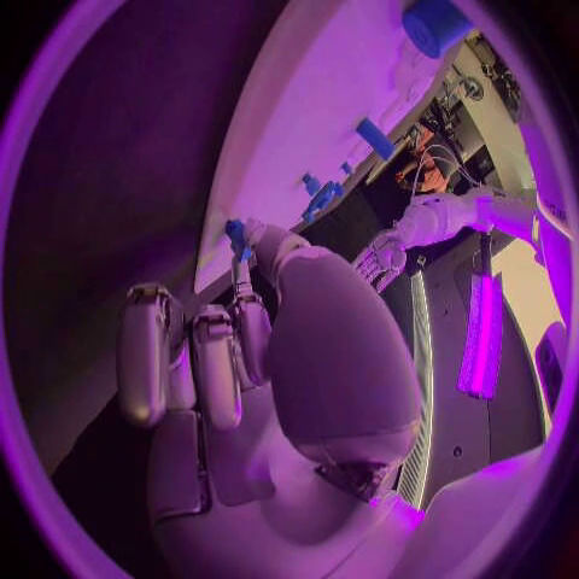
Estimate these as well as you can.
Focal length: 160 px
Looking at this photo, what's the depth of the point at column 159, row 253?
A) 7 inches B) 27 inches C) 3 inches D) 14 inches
C
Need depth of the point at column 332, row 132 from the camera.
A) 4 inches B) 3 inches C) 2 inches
A
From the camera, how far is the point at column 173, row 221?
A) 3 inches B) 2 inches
A
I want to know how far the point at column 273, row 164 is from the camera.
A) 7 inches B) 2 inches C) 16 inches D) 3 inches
D
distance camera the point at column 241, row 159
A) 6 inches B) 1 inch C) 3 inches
C
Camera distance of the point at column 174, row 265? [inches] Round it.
4 inches
